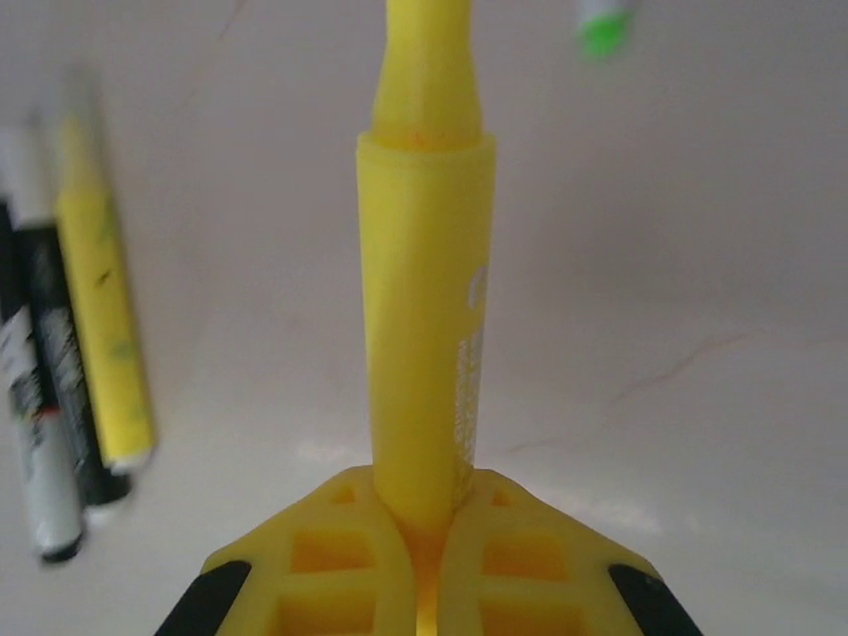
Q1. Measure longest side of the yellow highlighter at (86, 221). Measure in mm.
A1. 138 mm

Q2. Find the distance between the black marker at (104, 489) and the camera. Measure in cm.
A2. 19.2 cm

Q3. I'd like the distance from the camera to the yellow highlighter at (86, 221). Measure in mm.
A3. 172 mm

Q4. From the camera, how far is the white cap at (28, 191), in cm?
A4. 17.6 cm

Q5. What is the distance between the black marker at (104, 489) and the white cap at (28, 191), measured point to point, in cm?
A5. 11.0 cm

